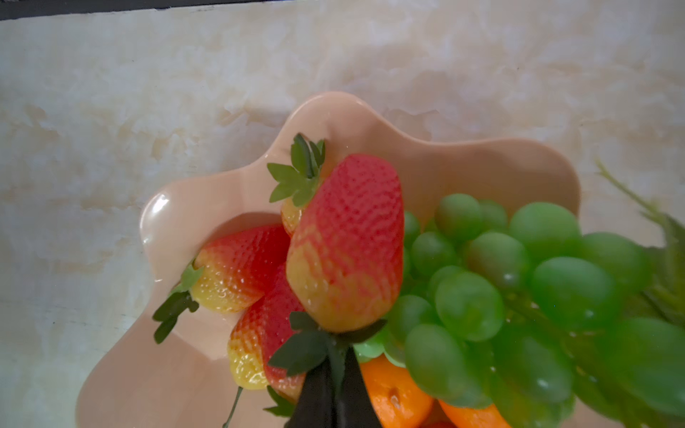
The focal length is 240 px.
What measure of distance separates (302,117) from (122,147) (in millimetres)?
191

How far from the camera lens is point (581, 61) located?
168 mm

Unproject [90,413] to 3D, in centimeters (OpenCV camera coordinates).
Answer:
(-11.7, 9.3, 11.5)

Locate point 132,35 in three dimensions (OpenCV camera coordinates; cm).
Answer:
(-18.8, -14.9, 22.3)

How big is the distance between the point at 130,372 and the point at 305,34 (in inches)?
9.50

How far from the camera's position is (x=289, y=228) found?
0.126m

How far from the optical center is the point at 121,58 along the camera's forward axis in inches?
8.70

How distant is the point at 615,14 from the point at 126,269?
1.344ft

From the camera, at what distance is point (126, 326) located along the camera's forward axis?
0.191 meters

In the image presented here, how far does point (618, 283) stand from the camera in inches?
2.53

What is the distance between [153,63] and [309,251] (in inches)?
9.77

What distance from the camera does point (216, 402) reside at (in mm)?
145

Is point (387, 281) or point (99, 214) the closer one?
point (387, 281)

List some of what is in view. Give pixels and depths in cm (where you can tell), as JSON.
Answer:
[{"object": "strawberry", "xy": [346, 244]}, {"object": "bowl", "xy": [177, 207], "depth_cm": 12.8}]

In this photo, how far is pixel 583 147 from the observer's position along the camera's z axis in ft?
0.529

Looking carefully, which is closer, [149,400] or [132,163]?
[149,400]

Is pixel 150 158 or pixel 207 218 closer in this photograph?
pixel 207 218

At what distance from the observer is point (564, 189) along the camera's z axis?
96mm
